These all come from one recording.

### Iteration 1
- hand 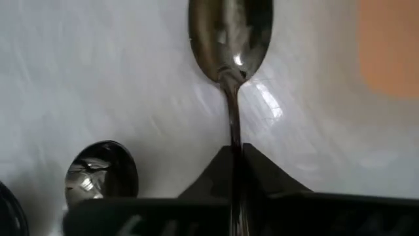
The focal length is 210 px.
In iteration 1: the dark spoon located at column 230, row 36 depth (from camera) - 9.4 cm

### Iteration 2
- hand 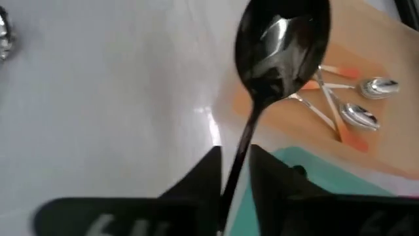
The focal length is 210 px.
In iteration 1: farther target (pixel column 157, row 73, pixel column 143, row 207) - pixel column 157, row 73
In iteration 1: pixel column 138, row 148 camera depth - 10.2 cm
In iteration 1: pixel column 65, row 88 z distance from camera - 10.5 cm
